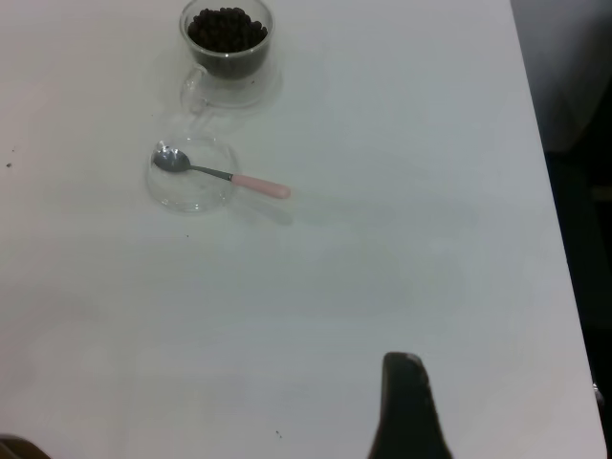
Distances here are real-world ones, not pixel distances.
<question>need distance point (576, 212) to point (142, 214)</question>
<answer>59.0 cm</answer>
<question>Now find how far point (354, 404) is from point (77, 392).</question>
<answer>20.9 cm</answer>
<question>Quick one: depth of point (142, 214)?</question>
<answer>51.8 cm</answer>
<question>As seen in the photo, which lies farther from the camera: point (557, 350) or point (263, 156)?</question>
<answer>Point (263, 156)</answer>
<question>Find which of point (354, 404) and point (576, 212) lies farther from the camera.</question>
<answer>Point (576, 212)</answer>
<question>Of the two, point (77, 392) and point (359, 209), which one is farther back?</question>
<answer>Point (359, 209)</answer>
